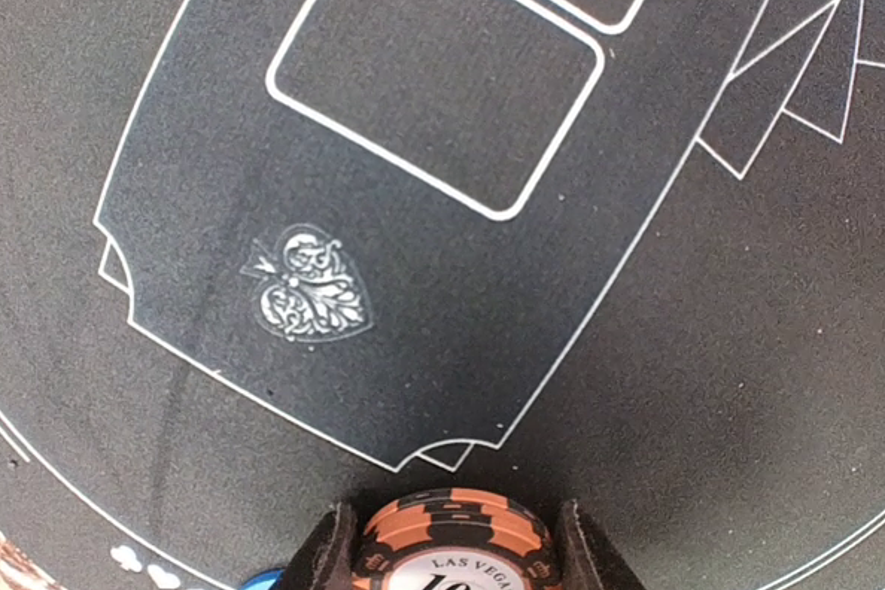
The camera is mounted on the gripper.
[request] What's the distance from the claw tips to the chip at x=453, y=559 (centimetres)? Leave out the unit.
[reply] 1.5
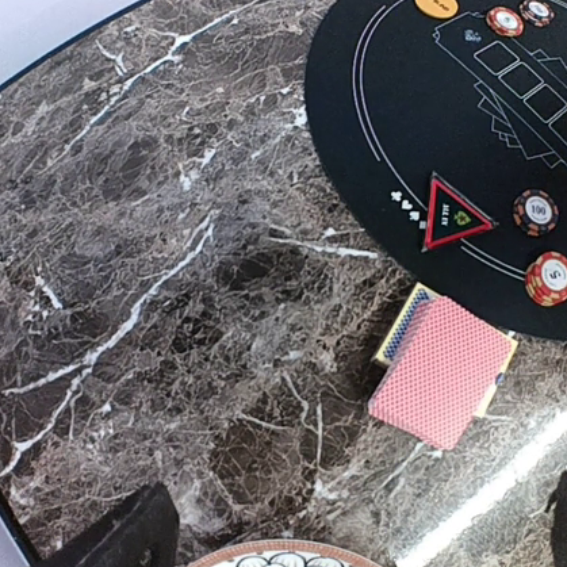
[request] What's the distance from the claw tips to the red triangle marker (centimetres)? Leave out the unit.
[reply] 30.8
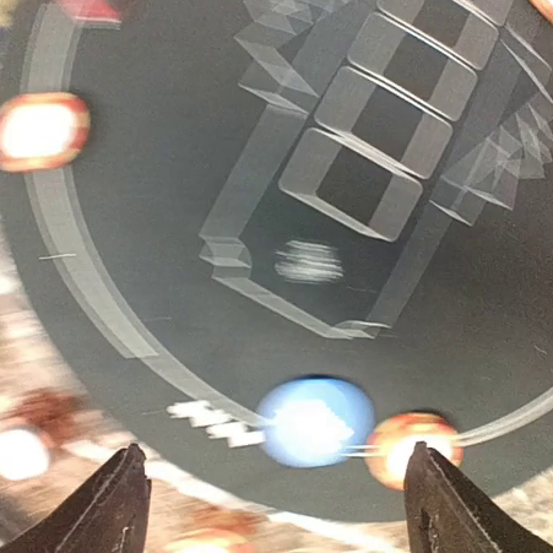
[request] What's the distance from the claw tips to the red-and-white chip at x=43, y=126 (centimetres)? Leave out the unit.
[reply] 18.9
